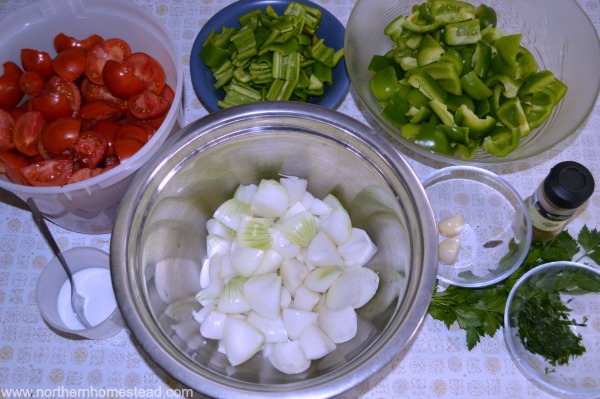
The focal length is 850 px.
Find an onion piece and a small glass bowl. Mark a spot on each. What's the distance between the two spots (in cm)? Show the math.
Onion piece: at (352, 288), depth ≈ 69.3 cm
Small glass bowl: at (480, 224), depth ≈ 80.7 cm
Offset in the image plane ≈ 13.8 cm
Depth offset = 80.7 − 69.3 = 11.4 cm
Total distance = √(offset in the image plane² + depth offset²) = √(13.8² + 11.4²) = 17.9 cm
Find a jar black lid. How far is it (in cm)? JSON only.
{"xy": [569, 185], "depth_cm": 69.8}
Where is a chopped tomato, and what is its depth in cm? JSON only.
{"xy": [49, 172], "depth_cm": 73.3}
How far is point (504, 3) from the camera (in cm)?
85.2
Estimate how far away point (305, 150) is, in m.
0.722
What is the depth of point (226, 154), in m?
0.714
